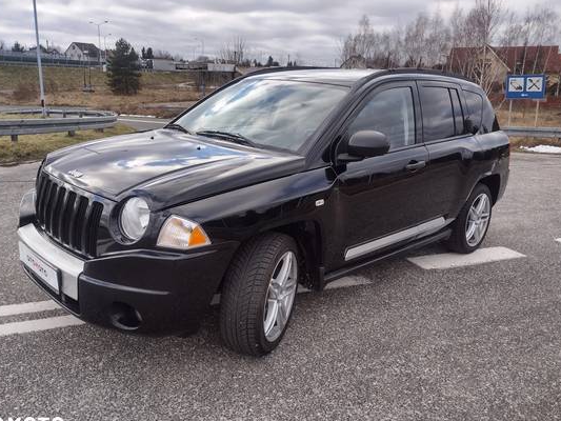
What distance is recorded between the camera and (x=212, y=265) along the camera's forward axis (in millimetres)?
2622

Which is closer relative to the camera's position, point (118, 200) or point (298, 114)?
point (118, 200)

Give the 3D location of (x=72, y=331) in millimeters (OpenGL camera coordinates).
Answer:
(-1341, -775, -3197)

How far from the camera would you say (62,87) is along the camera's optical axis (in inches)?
2715

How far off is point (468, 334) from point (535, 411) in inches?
33.2

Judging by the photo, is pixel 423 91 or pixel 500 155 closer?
pixel 423 91

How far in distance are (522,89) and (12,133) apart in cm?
1676

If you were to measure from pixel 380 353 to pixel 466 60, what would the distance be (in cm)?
4706

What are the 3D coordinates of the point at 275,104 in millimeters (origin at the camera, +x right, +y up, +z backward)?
(-41, 809, -3813)

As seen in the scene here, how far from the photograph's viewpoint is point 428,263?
488cm

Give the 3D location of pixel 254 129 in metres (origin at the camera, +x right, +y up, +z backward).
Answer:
(-0.19, 0.59, -3.68)

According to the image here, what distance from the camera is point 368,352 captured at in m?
3.19

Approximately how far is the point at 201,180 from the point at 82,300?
881 mm

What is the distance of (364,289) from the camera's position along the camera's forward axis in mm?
4165

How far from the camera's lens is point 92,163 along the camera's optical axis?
3.06 m

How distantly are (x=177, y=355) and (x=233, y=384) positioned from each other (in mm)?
445

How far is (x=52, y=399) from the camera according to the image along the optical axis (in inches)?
100.0

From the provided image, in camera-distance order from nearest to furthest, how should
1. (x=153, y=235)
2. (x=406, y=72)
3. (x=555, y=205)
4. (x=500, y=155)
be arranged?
1. (x=153, y=235)
2. (x=406, y=72)
3. (x=500, y=155)
4. (x=555, y=205)

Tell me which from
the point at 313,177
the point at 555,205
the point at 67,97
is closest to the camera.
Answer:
the point at 313,177

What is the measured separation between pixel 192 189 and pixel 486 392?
78.0 inches

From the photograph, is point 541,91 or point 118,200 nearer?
point 118,200

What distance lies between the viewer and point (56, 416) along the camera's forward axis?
242 cm

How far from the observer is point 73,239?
2.76 metres
